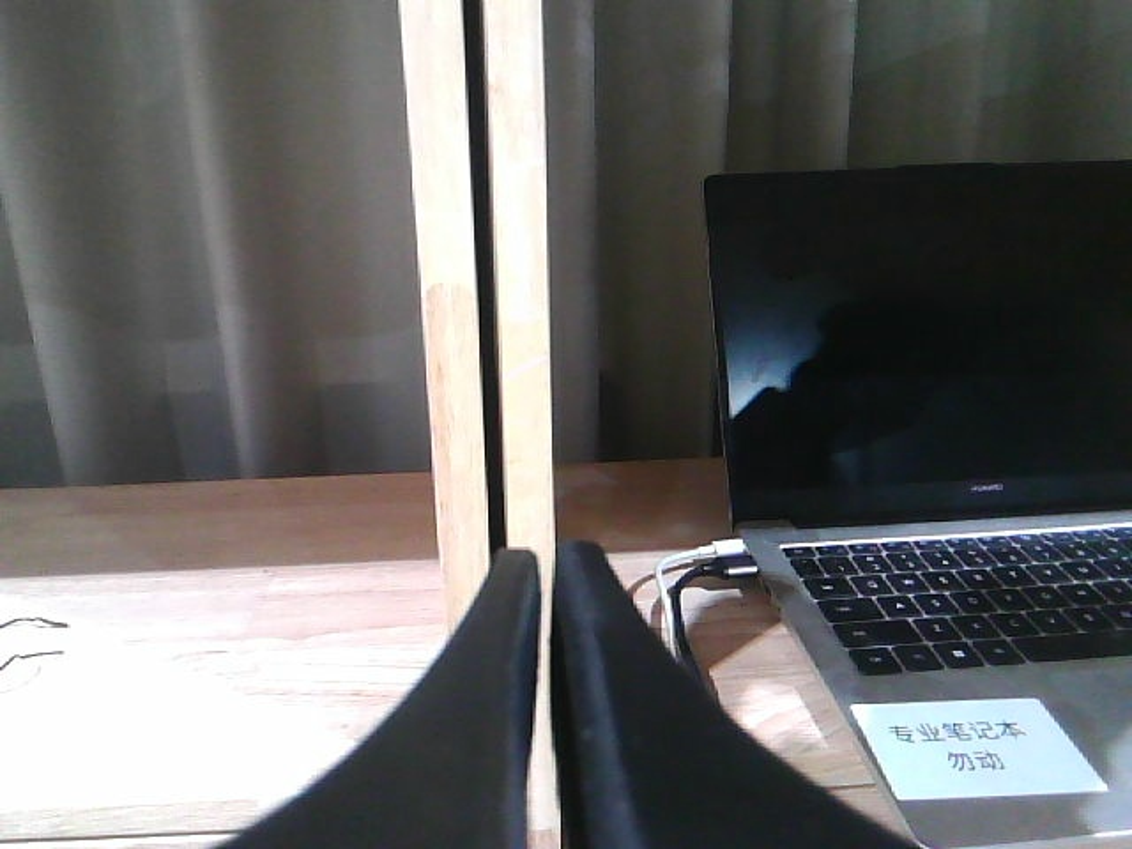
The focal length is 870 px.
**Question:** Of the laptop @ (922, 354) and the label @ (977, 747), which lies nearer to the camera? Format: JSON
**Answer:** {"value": "label"}

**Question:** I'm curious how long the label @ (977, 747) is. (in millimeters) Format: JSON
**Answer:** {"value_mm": 79}

